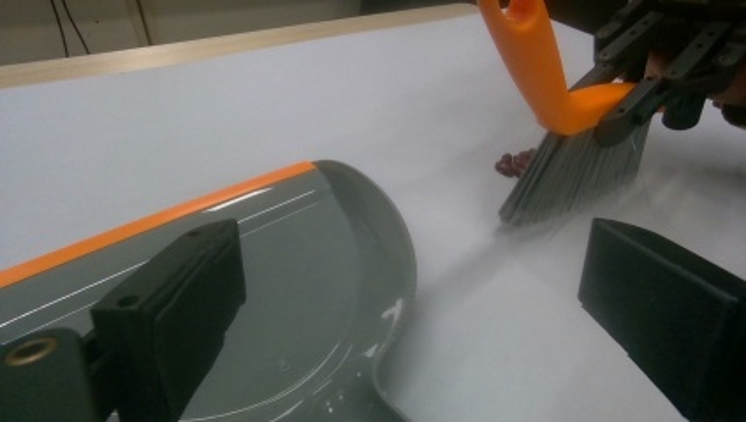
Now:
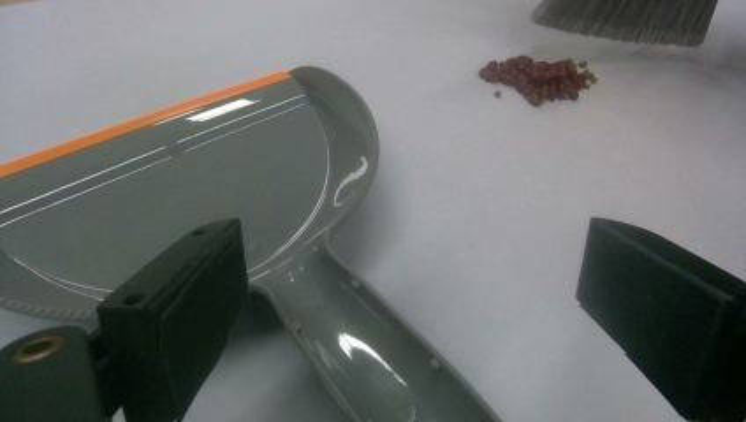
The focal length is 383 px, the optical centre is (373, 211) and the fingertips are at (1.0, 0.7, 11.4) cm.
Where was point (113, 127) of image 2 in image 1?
[131, 223]
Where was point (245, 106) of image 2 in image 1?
[268, 197]
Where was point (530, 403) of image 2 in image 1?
out of view
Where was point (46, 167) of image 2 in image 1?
[57, 272]
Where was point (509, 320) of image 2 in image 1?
out of view
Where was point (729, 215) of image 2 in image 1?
out of view
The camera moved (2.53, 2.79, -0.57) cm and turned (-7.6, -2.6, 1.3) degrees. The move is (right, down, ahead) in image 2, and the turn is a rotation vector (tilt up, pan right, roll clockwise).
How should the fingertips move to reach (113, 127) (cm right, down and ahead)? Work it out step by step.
In image 1: (131, 223)
Lens distortion: small
Corrected for the turn = (131, 223) rotated by (7.6, 2.6, -1.3) degrees = (154, 178)
Disparity in y = 178 - 127 = 51 px
Pixels from centre = 178 - 211 = -33 px
Depth = (focal length · move down - pixels from centre · move ahead) / disparity = (383 · 2.79 - (-33) · (-0.57)) / 51 = (1068.57 - 18.81) / 51 = 1049.76 / 51 = 20.6 cm
Right of the camera = (x - centre x) · depth / focal length = (113 - 373) · 20.6 / 383 = -14.0 cm
Down from the camera = (y - centre y) · depth / focal length = (127 - 211) · 20.6 / 383 = -4.5 cm
From the fingertips = (right, down, depth) - fingertips = (-14.0, -4.5, 20.6) - (1.0, 0.7, 11.4) = (-15.0, -5.2, 9.2) cm
Between the fingers? no
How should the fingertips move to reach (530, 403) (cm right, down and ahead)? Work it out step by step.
In image 1: out of view, so can't triangulate
Estimated depth ≈ 13.7 cm
Right of the camera ≈ 5.7 cm
Down from the camera ≈ 7.0 cm
From the fingertips = (right, down, depth) - fingertips = (5.7, 7.0, 13.7) - (1.0, 0.7, 11.4) = (4.7, 6.3, 2.3) cm
Between the fingers? no
